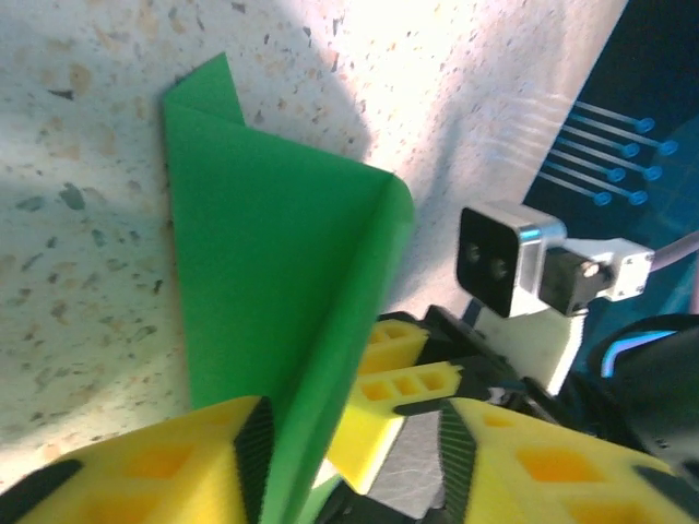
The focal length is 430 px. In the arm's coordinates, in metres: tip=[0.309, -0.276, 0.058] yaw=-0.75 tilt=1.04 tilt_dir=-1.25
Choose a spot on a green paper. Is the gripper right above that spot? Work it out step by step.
Green paper: at (292, 231)
Where the gripper would land: (235, 335)
Gap right in the picture ≈ 0.024 m
Gap up in the picture ≈ 0.017 m
Picture right, in the arm's axes = (cos(yaw), sin(yaw)) = (cos(-0.75), sin(-0.75)) = (0.732, -0.682)
Picture up, in the arm's axes = (-sin(yaw), cos(yaw)) = (0.682, 0.732)
Move = gap right × picture right + gap up × picture up = 0.024 × (0.732, -0.682) + 0.017 × (0.682, 0.732) = (0.029, -0.004) m
Target = tip + move = (0.309, -0.276) + (0.029, -0.004) = (0.338, -0.280) m
Length of the move = √(0.029² + (-0.004)²) = 0.029 m
Lined up (within 0.02 m)? 0.029 ≥ 0.02, so no
